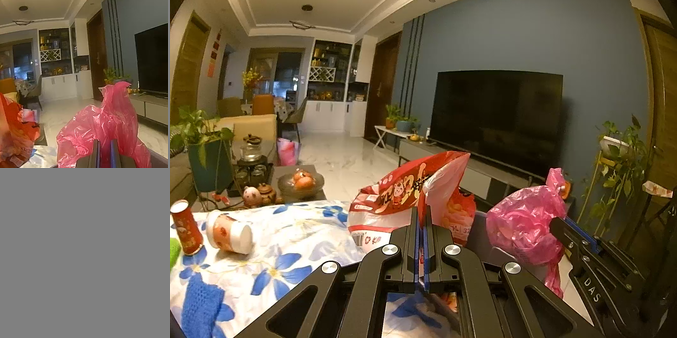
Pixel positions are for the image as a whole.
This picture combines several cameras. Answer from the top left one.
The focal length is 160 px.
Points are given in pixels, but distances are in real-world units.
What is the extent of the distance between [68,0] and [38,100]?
2.641 metres

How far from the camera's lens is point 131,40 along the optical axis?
2.519 meters

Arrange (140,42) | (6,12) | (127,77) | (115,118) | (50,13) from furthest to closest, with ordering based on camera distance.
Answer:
(50,13) > (6,12) > (127,77) > (140,42) > (115,118)

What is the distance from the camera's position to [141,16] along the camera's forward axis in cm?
214.8

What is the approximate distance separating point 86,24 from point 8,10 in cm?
234.0

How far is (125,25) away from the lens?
2630mm

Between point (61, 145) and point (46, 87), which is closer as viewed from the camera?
point (61, 145)

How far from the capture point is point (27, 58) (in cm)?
493.3

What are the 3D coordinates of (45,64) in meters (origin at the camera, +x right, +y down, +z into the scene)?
(-1.268, -0.669, 5.029)

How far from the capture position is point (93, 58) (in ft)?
14.537

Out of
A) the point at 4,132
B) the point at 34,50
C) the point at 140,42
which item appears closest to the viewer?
the point at 4,132

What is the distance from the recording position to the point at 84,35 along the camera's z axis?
181.13 inches

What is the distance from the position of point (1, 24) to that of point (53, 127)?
374.4cm

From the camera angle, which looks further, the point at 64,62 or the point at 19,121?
the point at 64,62

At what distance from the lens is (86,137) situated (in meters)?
0.129

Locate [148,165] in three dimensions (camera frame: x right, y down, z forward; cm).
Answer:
(5.5, 7.1, 11.5)

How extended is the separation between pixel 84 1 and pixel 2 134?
3803 mm

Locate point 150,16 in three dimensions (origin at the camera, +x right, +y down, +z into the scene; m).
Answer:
(0.900, -0.999, 1.962)

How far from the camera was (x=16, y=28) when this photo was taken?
4.600 meters

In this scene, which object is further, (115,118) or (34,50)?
(34,50)

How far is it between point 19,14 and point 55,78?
92.54 inches

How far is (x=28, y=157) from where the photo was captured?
0.535 ft

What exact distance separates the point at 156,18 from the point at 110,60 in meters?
1.592
